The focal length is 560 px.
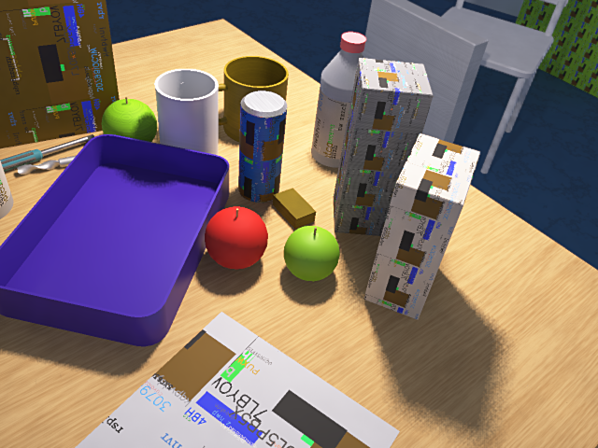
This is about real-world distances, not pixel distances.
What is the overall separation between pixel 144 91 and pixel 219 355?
0.50 meters

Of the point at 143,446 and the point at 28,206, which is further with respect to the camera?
the point at 28,206

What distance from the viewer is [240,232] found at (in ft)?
1.91

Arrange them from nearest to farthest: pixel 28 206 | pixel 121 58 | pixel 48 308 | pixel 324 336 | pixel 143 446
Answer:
pixel 143 446, pixel 48 308, pixel 324 336, pixel 28 206, pixel 121 58

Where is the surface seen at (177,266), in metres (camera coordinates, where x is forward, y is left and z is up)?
(0.613, 0.133, -0.047)

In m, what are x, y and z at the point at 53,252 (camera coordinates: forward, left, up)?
(0.610, 0.268, -0.031)

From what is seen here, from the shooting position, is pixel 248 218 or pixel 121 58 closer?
pixel 248 218

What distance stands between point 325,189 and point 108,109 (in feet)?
0.98

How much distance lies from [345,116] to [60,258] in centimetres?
38.2

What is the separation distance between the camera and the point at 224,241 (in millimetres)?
579

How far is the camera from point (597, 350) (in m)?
0.59

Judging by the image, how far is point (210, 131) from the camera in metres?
0.70

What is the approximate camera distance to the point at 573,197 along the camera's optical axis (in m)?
2.23

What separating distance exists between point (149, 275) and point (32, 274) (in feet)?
0.40

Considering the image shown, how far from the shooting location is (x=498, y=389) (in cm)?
54.2

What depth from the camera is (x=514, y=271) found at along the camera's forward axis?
2.174 ft

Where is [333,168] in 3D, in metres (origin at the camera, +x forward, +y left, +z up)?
(0.775, -0.047, 0.077)

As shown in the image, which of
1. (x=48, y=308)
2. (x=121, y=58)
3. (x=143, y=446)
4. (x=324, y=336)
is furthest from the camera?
(x=121, y=58)

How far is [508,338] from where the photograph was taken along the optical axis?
58.9 cm

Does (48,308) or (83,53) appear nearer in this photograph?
(48,308)

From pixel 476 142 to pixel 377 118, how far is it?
2.03 m

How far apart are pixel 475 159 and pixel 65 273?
435mm

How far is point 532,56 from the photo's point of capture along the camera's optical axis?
207.8 centimetres
